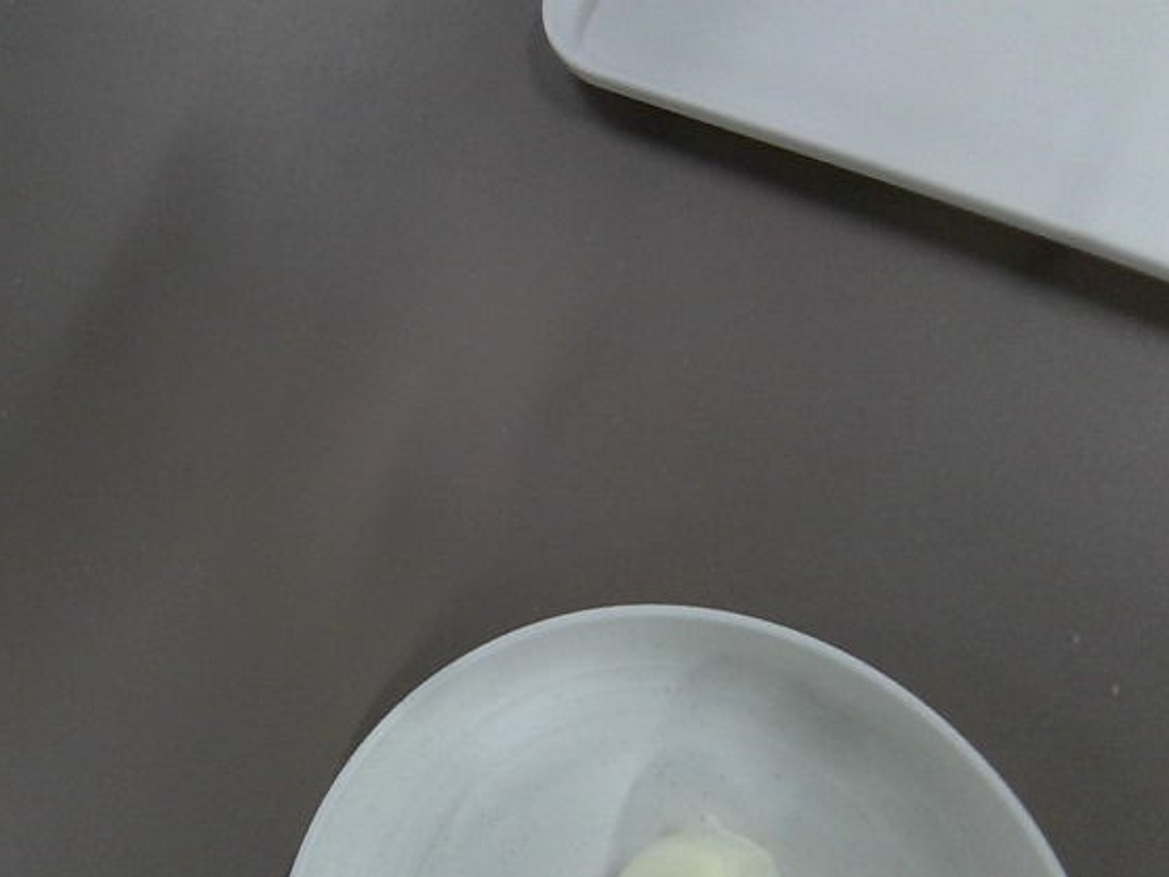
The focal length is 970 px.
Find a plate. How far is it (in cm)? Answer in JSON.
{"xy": [467, 846], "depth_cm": 27.2}
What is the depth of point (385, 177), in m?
0.35
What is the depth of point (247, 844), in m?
0.30
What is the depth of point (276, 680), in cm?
31.1
